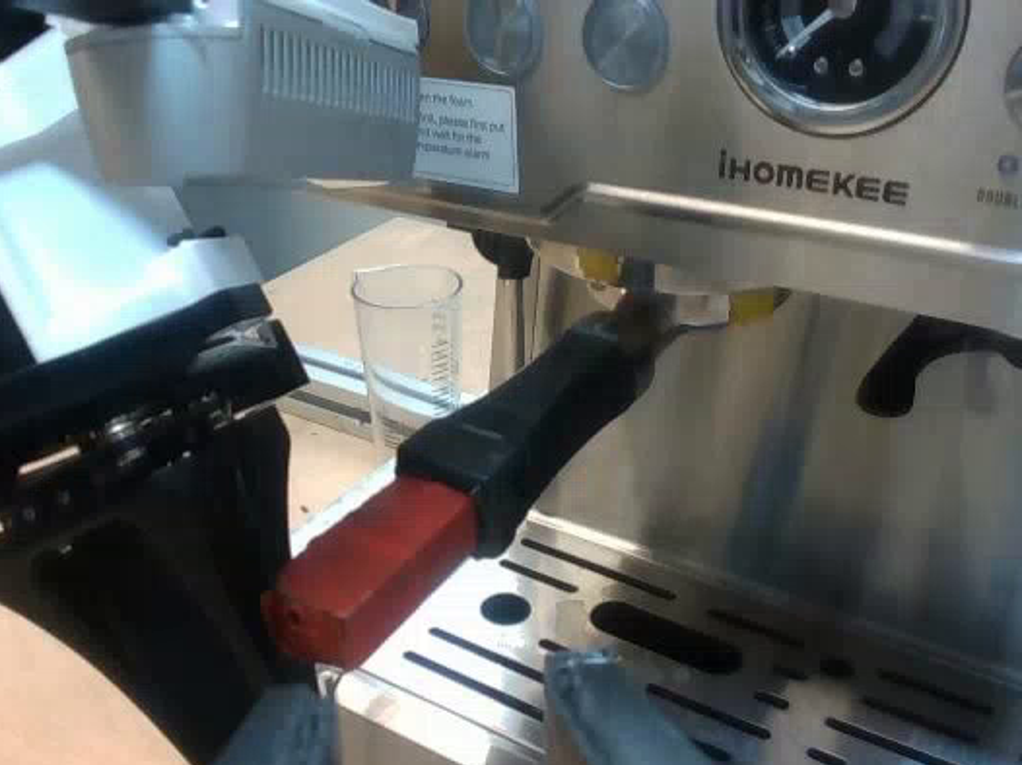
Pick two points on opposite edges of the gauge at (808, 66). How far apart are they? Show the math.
Actual size ≈ 4.1 cm
Edges: (731, 66), (949, 66)
Apparent size = 949 - 731 = 218 px
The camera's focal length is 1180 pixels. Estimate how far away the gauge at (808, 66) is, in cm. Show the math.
Depth = focal length * actual size / apparent size = 1180 * 4.1 / 218 = 22.2 cm
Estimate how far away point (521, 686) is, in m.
0.398
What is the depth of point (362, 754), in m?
0.404
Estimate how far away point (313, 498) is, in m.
0.605
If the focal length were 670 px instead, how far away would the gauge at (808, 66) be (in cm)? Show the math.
Depth = focal length * actual size / apparent size = 670 * 4.1 / 218 = 12.6 cm
